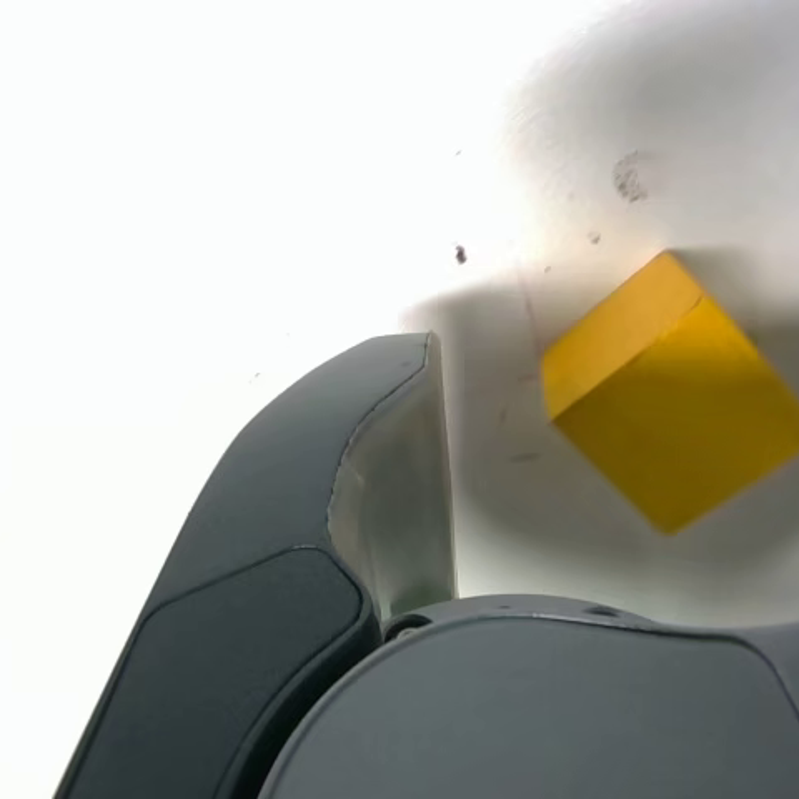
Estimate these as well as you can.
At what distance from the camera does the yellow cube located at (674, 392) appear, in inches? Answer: 5.1 inches
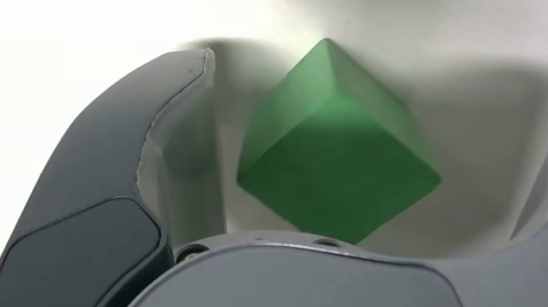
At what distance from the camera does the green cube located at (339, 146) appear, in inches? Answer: 4.4 inches
